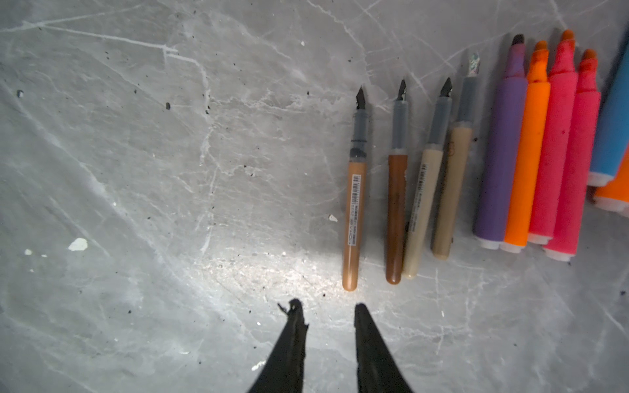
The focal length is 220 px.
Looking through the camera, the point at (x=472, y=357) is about 15.8 cm away.
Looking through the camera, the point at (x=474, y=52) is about 14.3 cm away.
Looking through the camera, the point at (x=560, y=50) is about 13.3 cm away.
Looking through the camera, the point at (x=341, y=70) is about 14.3 cm away.
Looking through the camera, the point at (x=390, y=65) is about 14.3 cm away.
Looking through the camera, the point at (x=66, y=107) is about 14.4 cm away.
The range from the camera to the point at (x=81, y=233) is 15.0 cm.
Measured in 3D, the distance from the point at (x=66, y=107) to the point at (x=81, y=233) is 7.9 cm.
